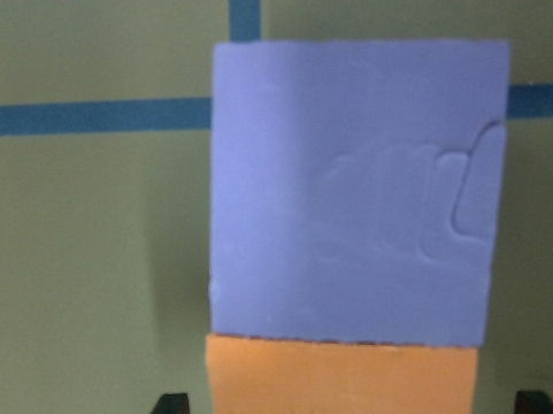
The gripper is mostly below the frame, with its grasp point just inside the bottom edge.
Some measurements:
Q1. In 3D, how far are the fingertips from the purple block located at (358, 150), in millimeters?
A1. Roughly 84 millimeters.

